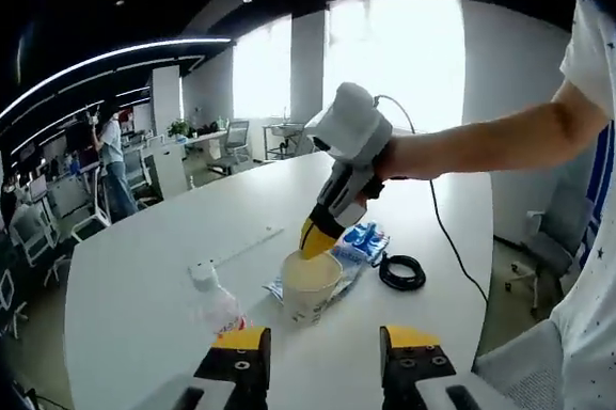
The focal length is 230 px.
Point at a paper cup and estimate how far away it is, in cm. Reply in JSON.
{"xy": [309, 280], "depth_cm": 24.4}
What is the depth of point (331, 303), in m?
0.422
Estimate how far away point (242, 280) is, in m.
0.464
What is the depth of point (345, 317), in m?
0.393
